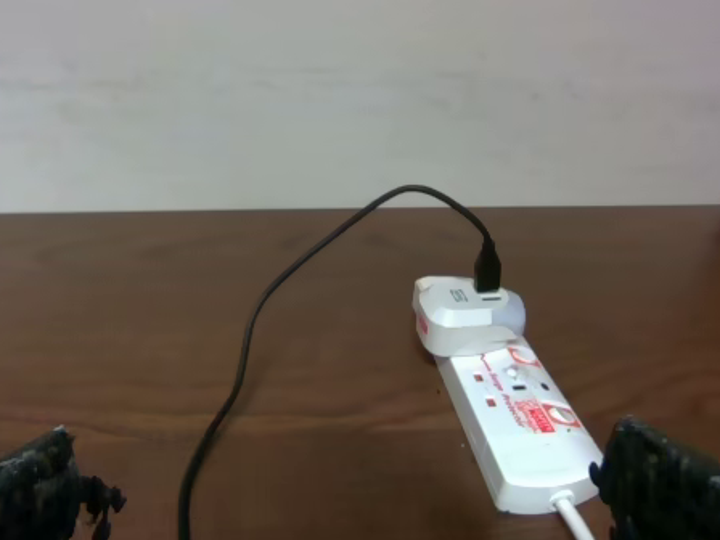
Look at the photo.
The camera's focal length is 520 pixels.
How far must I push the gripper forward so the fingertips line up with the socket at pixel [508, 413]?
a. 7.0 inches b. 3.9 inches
a
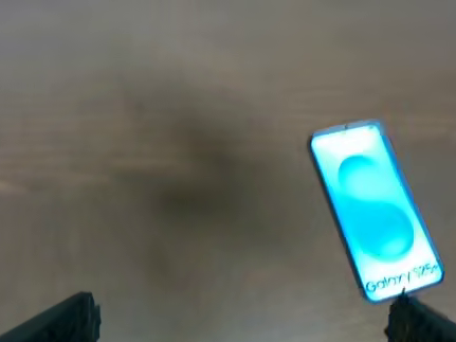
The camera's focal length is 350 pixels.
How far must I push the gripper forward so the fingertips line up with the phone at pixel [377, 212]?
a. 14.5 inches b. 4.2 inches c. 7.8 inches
c
